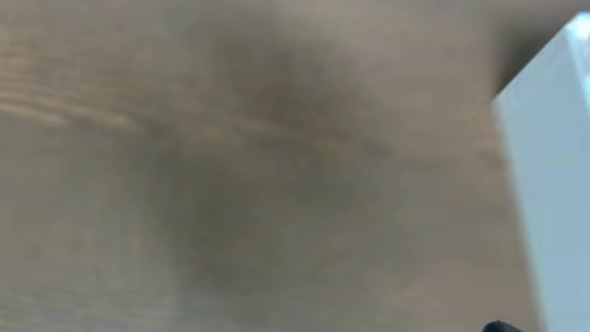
What's the camera depth reading for point (120, 112)?
0.408 metres
distance from camera to point (147, 216)?
0.381 metres
If I'm looking through this camera, how far away is point (549, 96)?
0.381 metres
In this picture, how far from the camera is point (531, 194)?
0.406 metres
Guess how far point (303, 259) is from the lens.
0.387 metres
Measure point (120, 112) to point (549, 96), straight line.
0.292 metres
What's the distance between point (147, 216) and point (118, 187)?
0.031 metres
